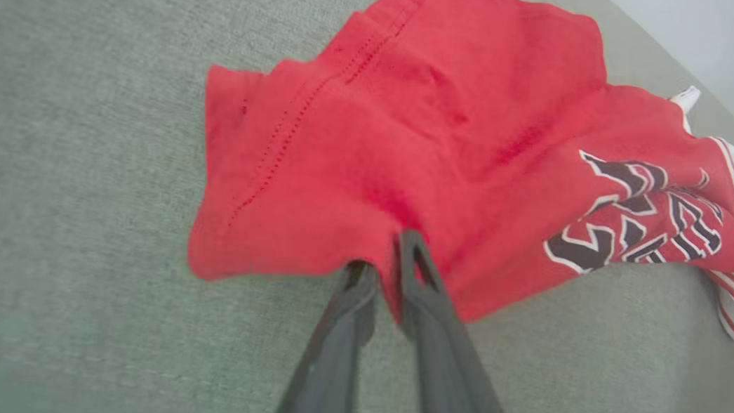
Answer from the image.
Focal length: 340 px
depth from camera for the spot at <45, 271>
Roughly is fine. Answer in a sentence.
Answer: It's 4 in away.
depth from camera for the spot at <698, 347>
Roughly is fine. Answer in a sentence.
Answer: It's 9 in away.
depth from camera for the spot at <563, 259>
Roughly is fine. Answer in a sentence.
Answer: It's 6 in away.
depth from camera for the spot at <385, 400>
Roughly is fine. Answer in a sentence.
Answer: It's 5 in away.
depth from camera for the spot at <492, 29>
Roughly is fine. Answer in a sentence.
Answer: It's 8 in away.
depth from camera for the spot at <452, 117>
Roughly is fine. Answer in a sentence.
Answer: It's 7 in away.
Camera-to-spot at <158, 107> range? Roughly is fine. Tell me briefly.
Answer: 5 in.
